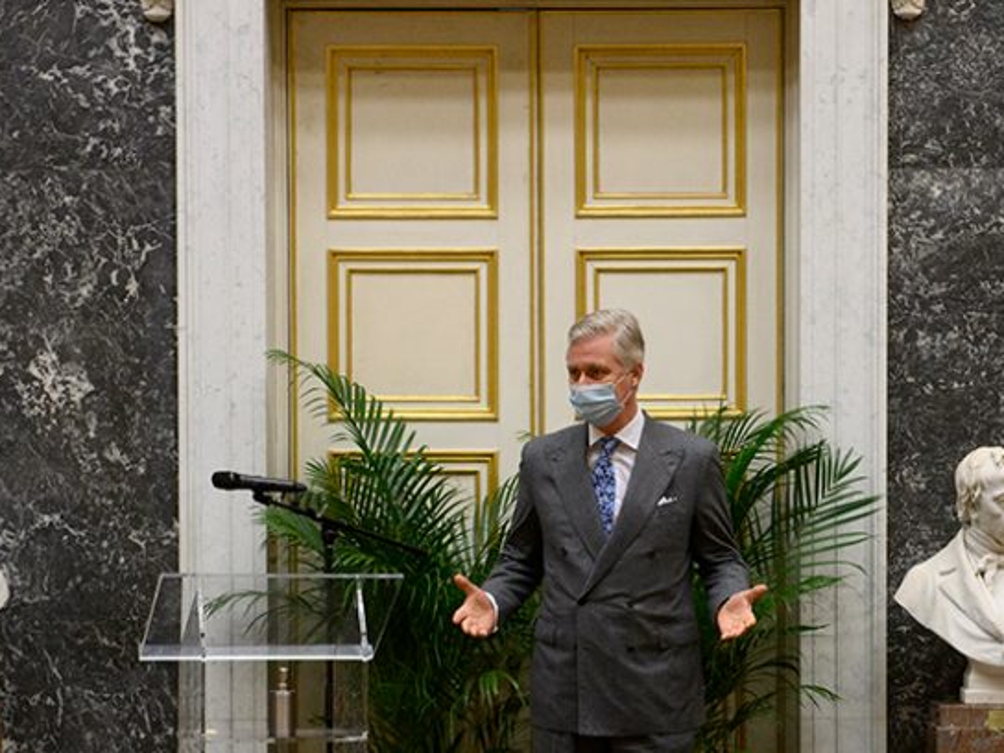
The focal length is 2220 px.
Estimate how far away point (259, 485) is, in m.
5.406
